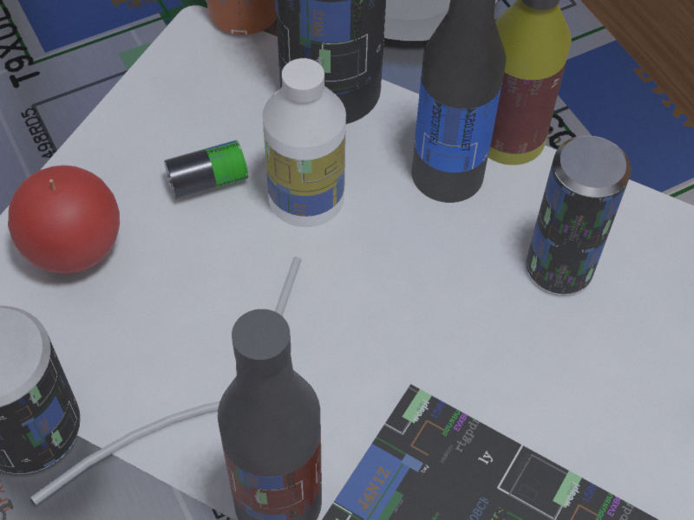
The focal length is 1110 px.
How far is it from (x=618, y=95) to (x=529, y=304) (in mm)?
236

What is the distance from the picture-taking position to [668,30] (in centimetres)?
127.1

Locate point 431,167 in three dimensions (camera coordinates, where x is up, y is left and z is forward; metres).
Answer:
(0.073, -0.067, 0.871)

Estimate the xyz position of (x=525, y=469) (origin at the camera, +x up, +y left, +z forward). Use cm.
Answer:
(-14.5, -12.3, 76.4)

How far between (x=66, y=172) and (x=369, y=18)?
0.259m

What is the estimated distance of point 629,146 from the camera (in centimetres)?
93.7

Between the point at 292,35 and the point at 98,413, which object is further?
the point at 292,35

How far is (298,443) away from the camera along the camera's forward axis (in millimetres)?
627

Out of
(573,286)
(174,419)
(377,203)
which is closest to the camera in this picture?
(174,419)

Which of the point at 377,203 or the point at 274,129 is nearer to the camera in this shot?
the point at 274,129

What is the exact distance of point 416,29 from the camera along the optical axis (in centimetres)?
99.2

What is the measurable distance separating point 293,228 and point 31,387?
0.891ft

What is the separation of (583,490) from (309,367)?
0.699ft

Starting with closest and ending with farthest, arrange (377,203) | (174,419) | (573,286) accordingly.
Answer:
(174,419)
(573,286)
(377,203)

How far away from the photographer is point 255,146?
930 mm

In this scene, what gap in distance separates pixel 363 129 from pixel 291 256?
0.467 feet

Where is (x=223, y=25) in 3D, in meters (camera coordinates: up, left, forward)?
(0.210, 0.111, 0.989)

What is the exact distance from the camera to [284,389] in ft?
1.950

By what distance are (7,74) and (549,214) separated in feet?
1.633

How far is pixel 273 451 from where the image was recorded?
2.041 feet

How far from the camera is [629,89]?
3.189 feet

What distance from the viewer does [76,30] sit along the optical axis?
100.2cm
